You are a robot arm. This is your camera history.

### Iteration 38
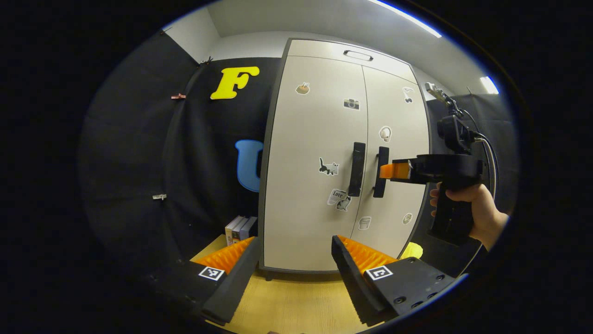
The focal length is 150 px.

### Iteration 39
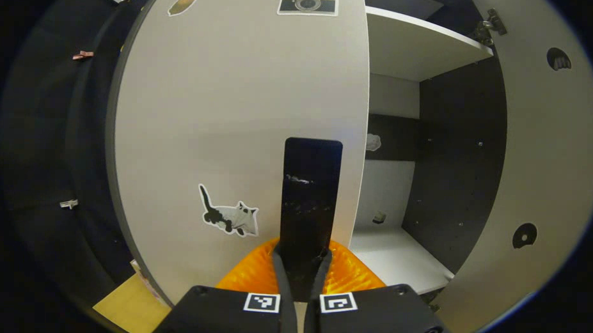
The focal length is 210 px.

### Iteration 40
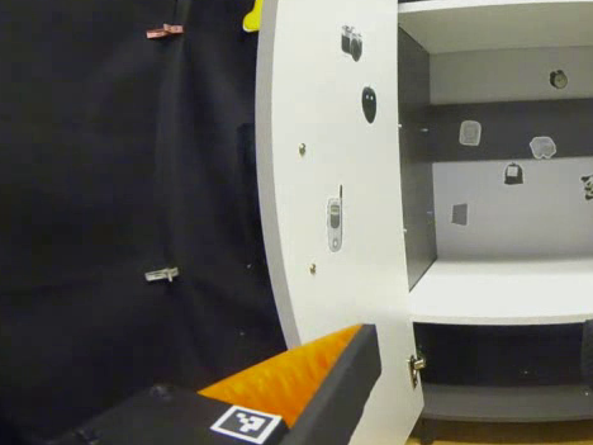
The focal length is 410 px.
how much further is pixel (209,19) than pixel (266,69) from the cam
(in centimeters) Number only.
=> 73.2
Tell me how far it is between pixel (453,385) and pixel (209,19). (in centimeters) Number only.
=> 112.1
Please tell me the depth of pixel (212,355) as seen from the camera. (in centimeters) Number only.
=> 116.3
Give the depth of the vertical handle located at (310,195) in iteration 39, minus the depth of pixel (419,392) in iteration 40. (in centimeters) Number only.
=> -44.6
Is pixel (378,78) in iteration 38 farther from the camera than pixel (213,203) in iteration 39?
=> Yes
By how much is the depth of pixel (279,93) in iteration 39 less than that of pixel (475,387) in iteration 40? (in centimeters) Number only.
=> 44.1
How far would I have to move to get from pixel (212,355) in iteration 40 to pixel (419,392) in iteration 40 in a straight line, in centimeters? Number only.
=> 76.5
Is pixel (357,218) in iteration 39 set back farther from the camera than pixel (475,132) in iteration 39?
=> Yes
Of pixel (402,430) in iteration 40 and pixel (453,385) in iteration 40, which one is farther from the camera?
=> pixel (453,385) in iteration 40
